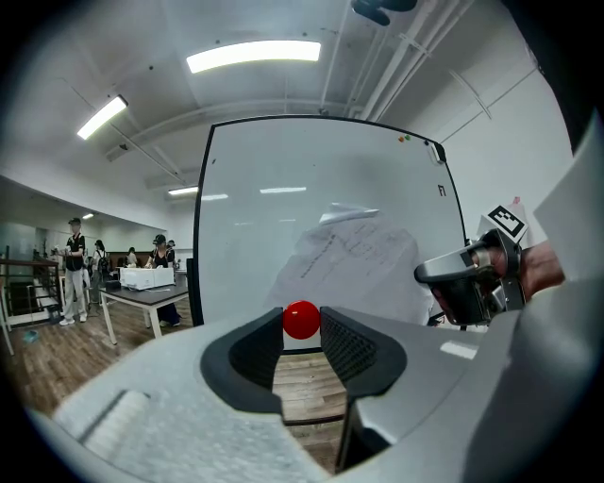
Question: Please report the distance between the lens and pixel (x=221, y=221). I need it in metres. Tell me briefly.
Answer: Pixel (x=221, y=221) appears at a camera distance of 0.43 metres.

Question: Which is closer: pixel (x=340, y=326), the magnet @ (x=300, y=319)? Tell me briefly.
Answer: Of pixel (x=340, y=326) and the magnet @ (x=300, y=319), the camera is closer to pixel (x=340, y=326).

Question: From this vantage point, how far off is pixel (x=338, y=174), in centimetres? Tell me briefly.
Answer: Pixel (x=338, y=174) is at a depth of 47 centimetres.

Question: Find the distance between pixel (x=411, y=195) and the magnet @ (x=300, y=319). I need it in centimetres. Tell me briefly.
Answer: As the crow flies, pixel (x=411, y=195) to the magnet @ (x=300, y=319) is 63 centimetres.

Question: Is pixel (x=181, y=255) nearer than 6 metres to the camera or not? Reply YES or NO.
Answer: YES

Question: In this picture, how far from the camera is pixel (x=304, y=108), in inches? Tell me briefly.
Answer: In camera coordinates, pixel (x=304, y=108) has a depth of 67 inches.

